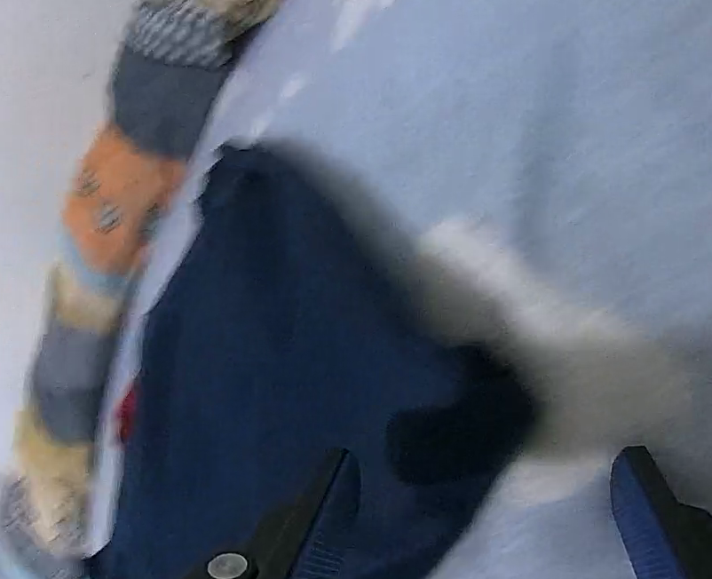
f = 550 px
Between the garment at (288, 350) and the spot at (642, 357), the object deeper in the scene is the garment at (288, 350).
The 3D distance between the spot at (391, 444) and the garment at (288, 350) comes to eight centimetres.
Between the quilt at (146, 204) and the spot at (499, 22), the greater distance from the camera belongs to the quilt at (146, 204).
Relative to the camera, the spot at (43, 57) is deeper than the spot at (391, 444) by seventy-seven centimetres.
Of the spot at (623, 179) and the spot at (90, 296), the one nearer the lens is the spot at (623, 179).
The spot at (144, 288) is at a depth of sixty-four centimetres.
